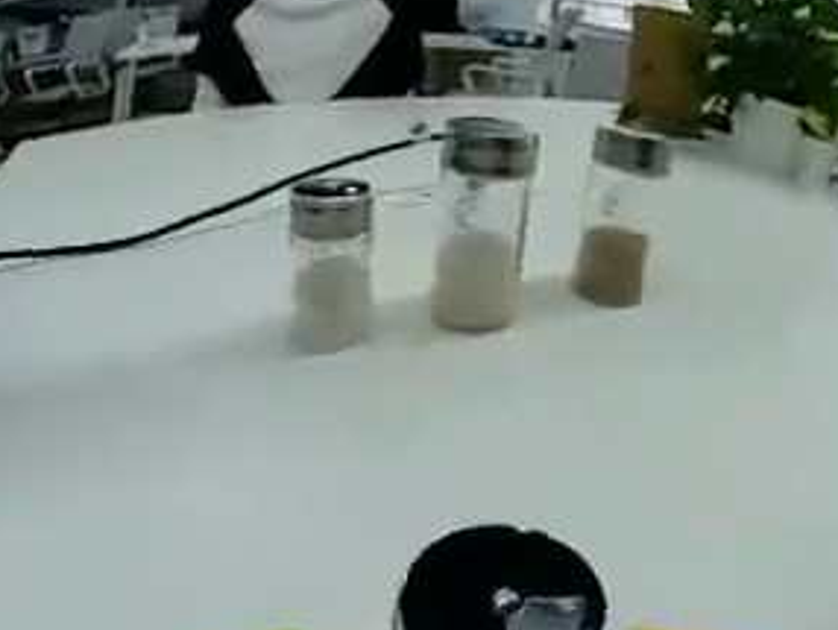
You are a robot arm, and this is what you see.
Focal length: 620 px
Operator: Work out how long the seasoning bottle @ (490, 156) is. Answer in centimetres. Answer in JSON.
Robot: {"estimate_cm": 12.6}
